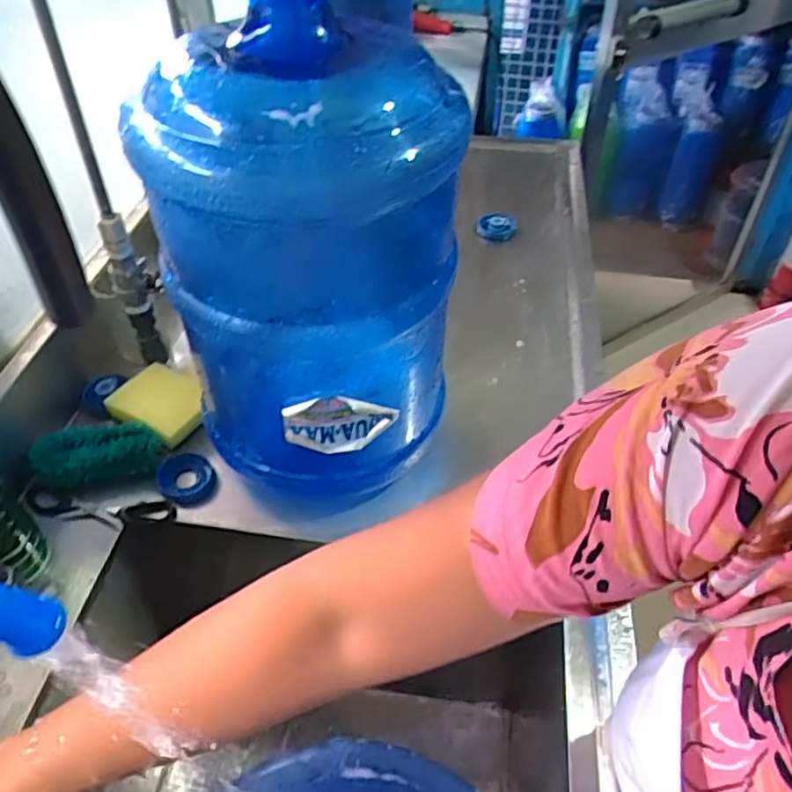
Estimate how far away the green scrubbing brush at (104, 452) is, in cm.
67.4
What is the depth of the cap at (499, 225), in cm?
101.6
